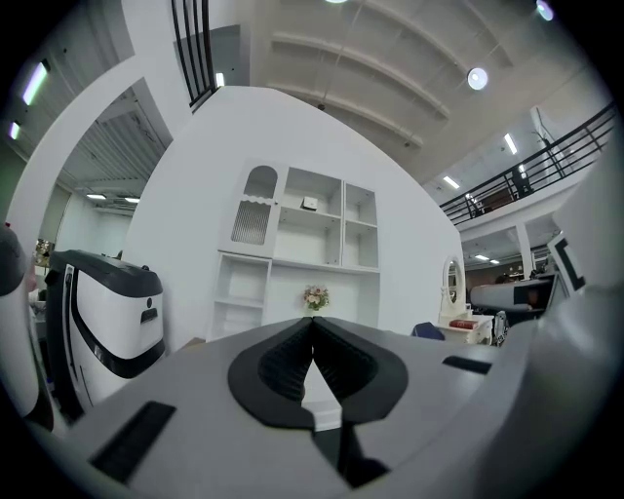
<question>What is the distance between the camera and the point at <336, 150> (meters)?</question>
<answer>1.397 meters</answer>
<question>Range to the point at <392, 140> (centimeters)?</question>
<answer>435.5 centimeters</answer>
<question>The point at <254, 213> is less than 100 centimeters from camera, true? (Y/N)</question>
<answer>Y</answer>
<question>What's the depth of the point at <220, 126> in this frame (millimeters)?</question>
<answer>1114 millimeters</answer>
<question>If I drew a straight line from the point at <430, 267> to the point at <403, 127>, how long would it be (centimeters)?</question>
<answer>570.8 centimeters</answer>
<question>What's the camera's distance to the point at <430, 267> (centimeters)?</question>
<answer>140.5 centimeters</answer>
